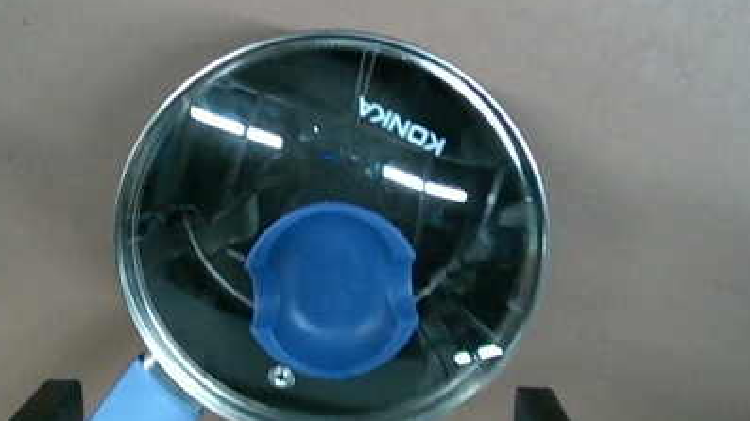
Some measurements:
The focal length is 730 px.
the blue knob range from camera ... 0.246 metres
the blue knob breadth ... 0.052 metres
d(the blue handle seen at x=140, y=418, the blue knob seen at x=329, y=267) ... 0.124 metres
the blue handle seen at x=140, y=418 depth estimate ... 0.306 metres
